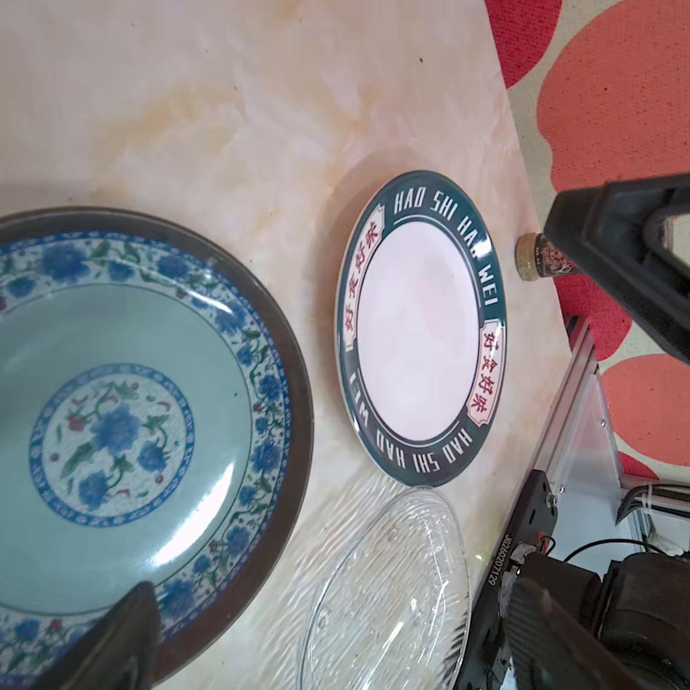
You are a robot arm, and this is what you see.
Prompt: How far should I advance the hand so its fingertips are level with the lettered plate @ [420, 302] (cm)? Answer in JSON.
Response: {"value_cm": 19.4}

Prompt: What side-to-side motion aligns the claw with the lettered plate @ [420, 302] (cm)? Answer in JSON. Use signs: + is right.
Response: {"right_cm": 5.4}

